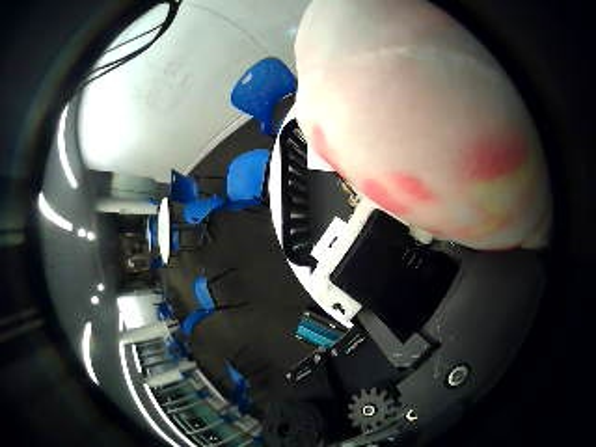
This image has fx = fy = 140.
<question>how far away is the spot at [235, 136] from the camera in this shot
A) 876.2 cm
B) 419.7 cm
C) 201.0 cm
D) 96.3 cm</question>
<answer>C</answer>
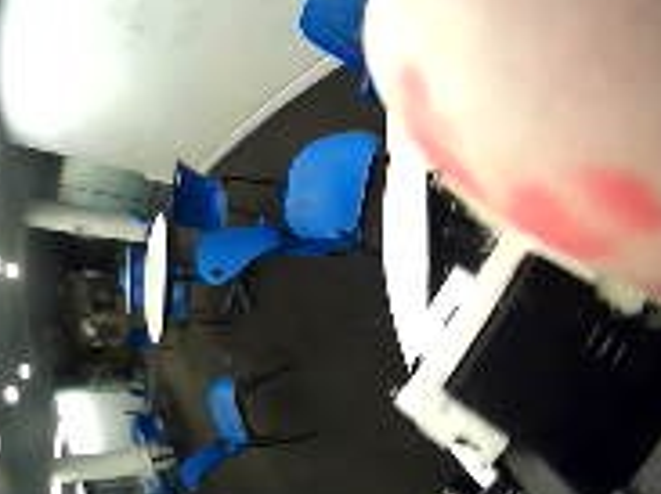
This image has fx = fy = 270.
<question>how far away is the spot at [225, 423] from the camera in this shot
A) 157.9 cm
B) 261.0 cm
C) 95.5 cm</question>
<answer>A</answer>
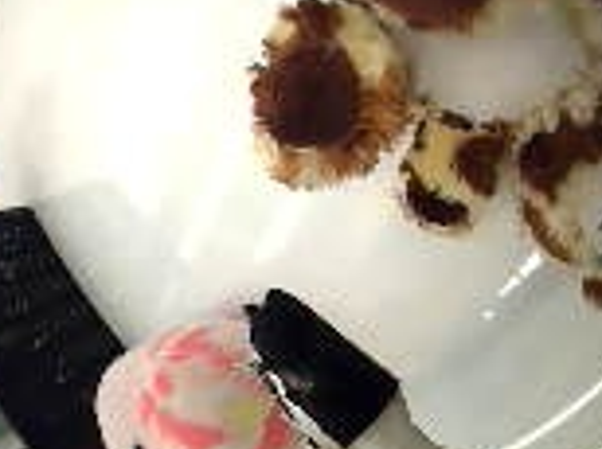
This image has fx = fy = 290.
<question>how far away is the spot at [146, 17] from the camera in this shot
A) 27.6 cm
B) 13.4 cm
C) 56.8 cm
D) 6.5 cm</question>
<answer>B</answer>
